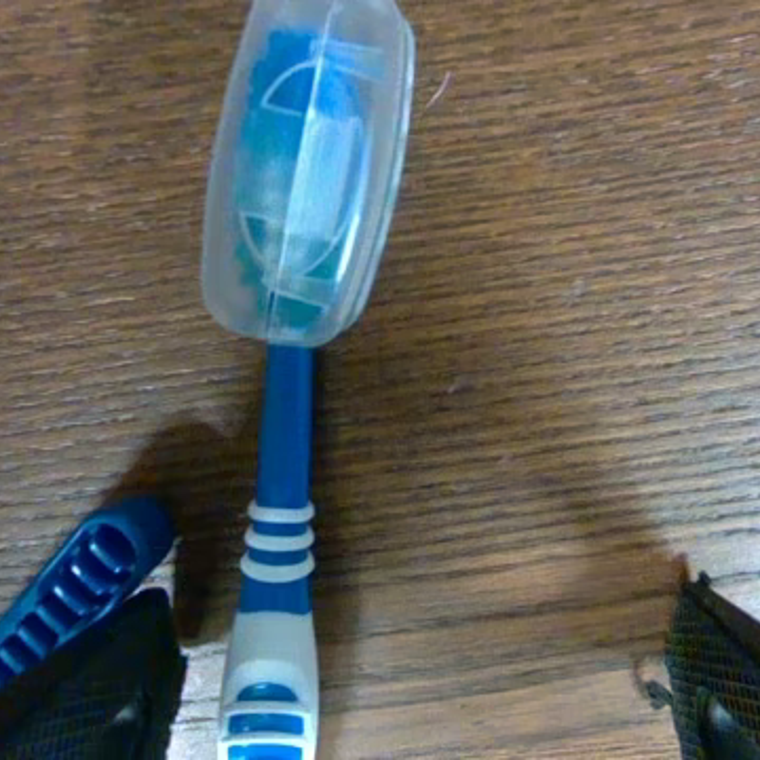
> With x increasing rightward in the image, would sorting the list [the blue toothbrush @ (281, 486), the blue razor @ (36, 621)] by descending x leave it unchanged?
yes
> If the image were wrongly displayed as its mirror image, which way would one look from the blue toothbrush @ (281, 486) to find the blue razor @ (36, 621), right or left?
right
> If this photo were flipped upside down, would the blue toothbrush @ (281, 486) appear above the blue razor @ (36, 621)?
no
